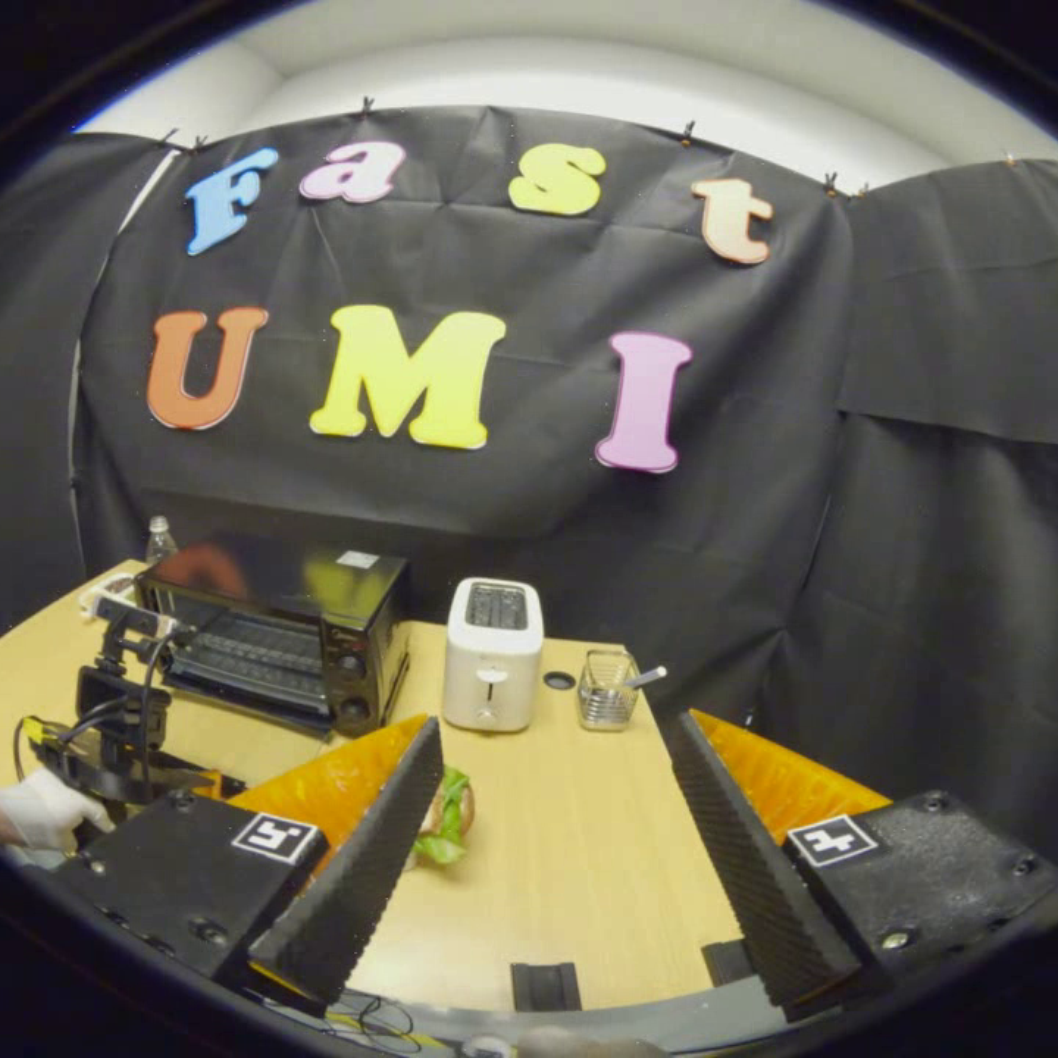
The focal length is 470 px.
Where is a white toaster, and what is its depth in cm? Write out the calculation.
Pixel: (491, 666)
Opposite edges: (447, 650), (538, 659)
Size in pixels = √((538 − 447)² + (659 − 650)²) = 91 px
True size ≈ 11.3 cm
Depth = focal length × true size ÷ size in pixels = 470 × 11.3 ÷ 91 = 58.4 cm
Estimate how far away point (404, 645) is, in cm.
70.0
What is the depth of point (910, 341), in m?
0.622
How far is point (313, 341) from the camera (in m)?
0.774
